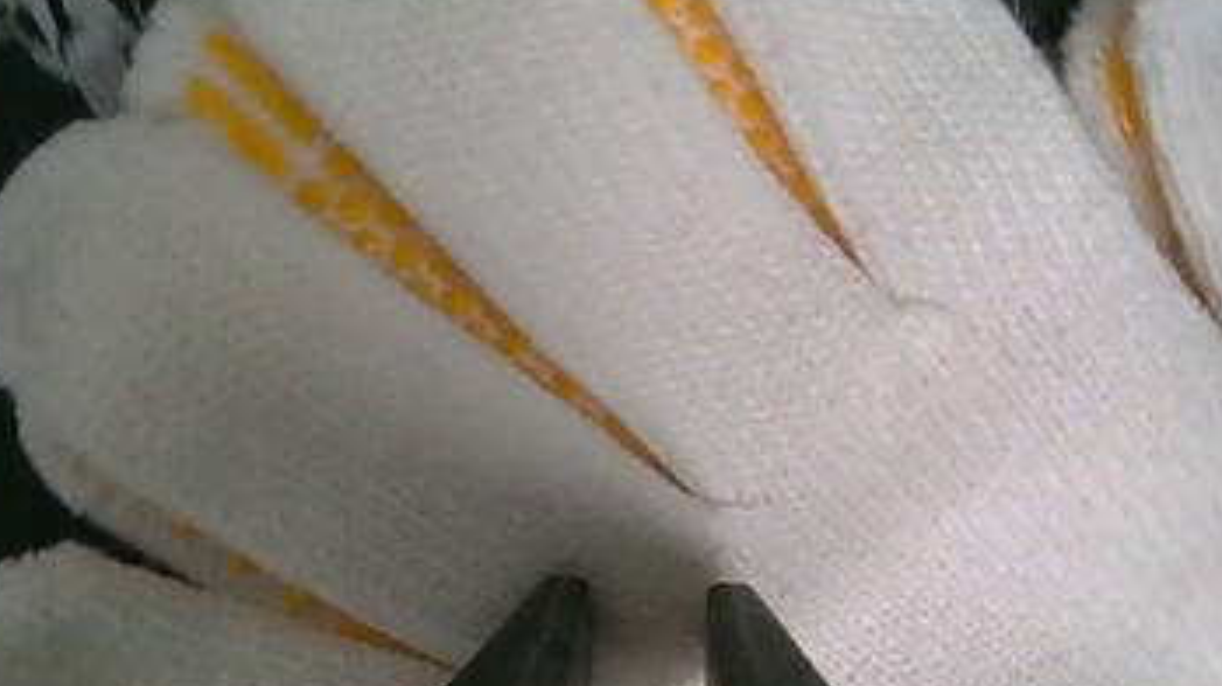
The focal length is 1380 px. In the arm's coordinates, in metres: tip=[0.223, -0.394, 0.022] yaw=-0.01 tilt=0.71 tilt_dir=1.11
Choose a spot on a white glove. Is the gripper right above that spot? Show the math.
White glove: pixel (1090, 523)
Where the gripper would land: (642, 611)
Offset right in the image ≈ 0.053 m
Offset up in the image ≈ 0.007 m
Image right, in the arm's axes = (cos(yaw), sin(yaw)) = (cos(-0.01), sin(-0.01)) = (1.000, -0.010)
Image up, in the arm's axes = (-sin(yaw), cos(yaw)) = (0.010, 1.000)
Move = offset right × image right + offset up × image up = 0.053 × (1.000, -0.010) + 0.007 × (0.010, 1.000) = (0.053, 0.006) m
New position = tip + move = (0.223, -0.394) + (0.053, 0.006) = (0.276, -0.388) m
Distance to move = √(0.053² + 0.006²) = 0.053 m
Lined up (within 0.02 m)? 0.053 ≥ 0.02, so no
